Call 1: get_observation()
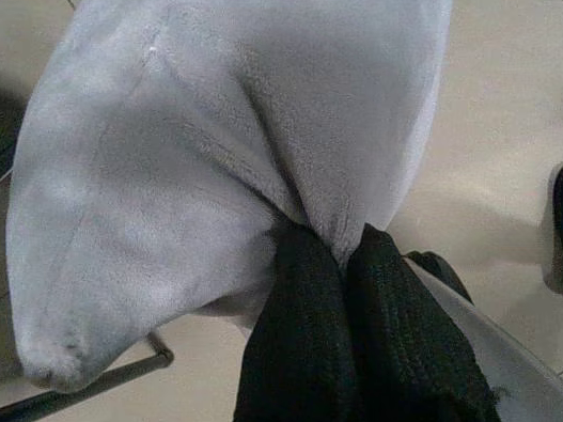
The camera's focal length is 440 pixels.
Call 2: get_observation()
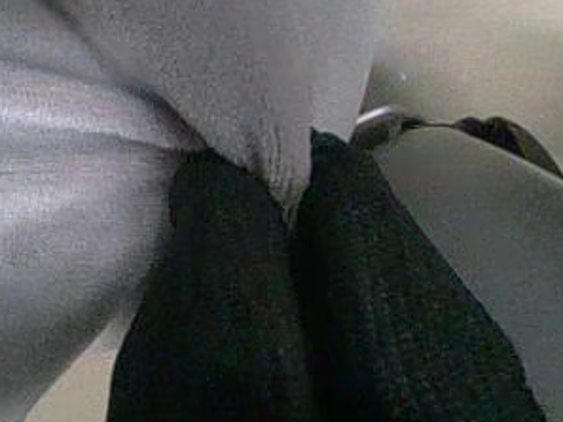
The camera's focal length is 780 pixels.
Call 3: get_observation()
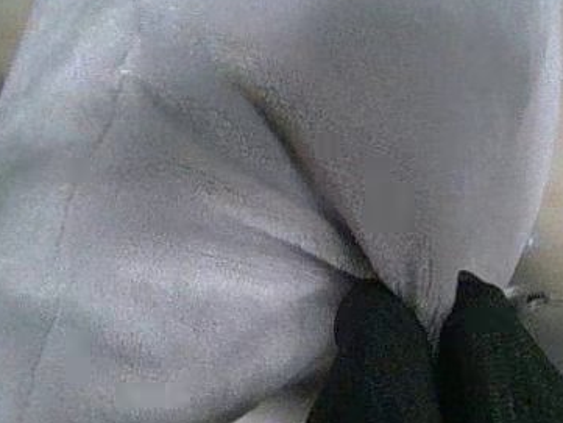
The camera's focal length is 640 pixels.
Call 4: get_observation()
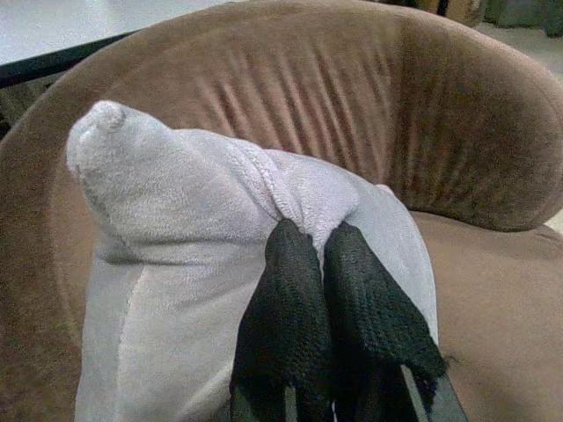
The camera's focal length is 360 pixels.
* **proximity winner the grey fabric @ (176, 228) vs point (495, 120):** The grey fabric @ (176, 228)
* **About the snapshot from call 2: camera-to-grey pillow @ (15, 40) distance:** 8.9 centimeters
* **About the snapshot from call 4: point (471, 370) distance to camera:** 45.1 centimeters
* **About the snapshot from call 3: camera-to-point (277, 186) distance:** 9.3 centimeters
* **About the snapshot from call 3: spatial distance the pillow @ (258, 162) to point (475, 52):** 3.7 centimeters
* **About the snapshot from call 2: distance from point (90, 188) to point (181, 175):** 1.7 centimeters
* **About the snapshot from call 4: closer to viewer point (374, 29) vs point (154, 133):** Point (154, 133)
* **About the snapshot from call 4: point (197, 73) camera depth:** 48.4 centimeters
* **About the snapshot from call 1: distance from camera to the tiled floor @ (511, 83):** 57.4 centimeters
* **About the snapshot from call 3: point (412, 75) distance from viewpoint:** 9.2 centimeters
